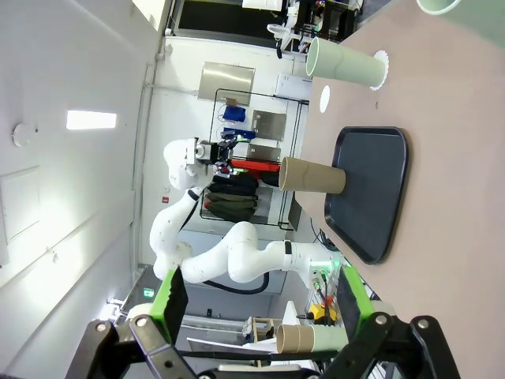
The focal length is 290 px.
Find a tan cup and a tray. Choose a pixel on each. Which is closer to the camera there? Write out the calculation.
Tan cup: at (301, 175), depth: about 66.9 cm
Tray: at (372, 154), depth: about 56.7 cm
Comparison: 56.7 < 66.9
Answer: tray
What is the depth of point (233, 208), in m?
4.156
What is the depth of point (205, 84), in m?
4.115
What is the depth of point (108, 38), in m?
2.614
